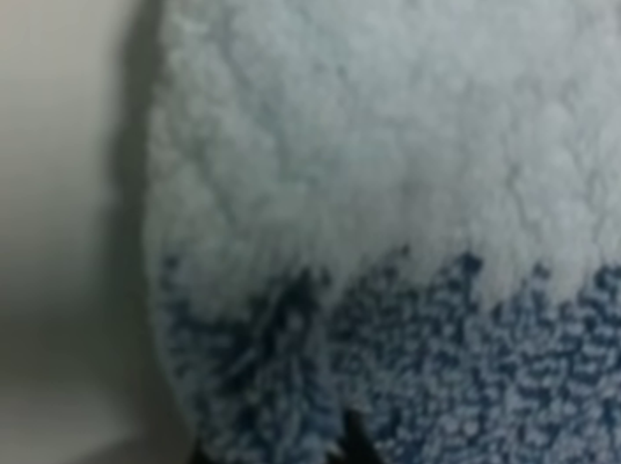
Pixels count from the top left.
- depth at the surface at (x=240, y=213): 10 cm
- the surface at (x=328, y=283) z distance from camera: 10 cm
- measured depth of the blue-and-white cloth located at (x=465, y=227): 11 cm
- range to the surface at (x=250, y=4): 10 cm
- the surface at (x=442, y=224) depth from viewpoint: 11 cm
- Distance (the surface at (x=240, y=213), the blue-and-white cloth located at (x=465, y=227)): 2 cm
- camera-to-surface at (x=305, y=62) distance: 10 cm
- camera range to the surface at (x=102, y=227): 10 cm
